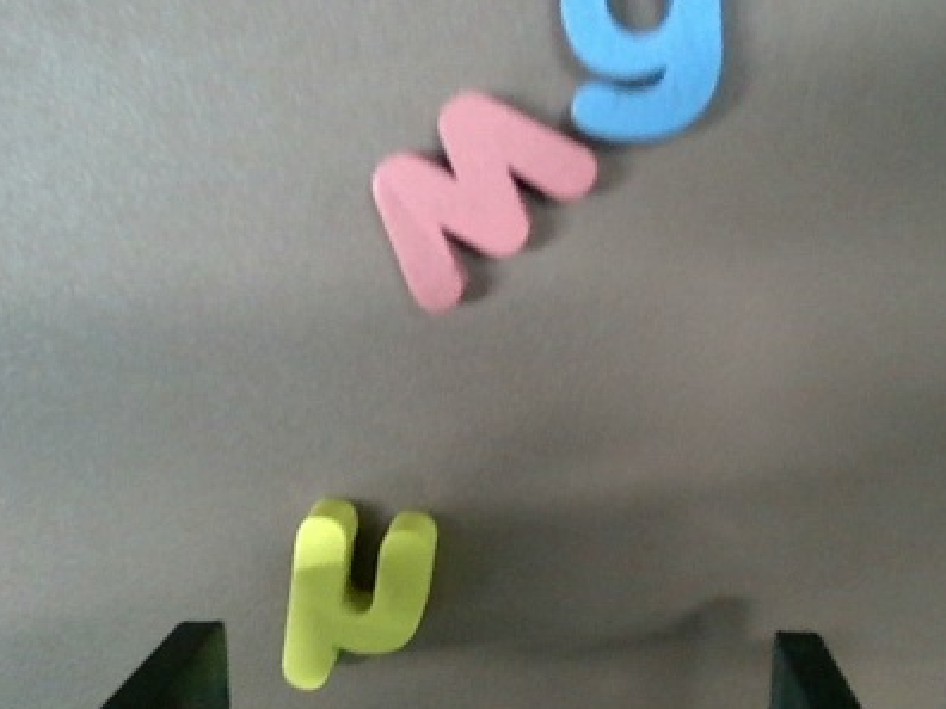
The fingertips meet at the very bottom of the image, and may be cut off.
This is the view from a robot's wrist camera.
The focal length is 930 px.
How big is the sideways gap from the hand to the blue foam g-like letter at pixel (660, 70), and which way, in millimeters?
right 26 millimeters
